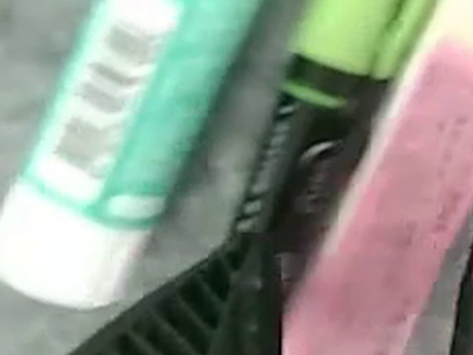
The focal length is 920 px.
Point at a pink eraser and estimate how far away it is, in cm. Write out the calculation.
Position in the image: (453, 109)
Edge pixels: (355, 175), (462, 227)
Size in the image = √((462 − 355)² + (227 − 175)²) = 119 px
Real size ≈ 1.6 cm
Distance = focal length × real size ÷ size in the image = 920 × 1.6 ÷ 119 = 12.4 cm
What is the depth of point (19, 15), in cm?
13.7
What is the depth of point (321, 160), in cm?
12.6
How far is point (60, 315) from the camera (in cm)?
14.2
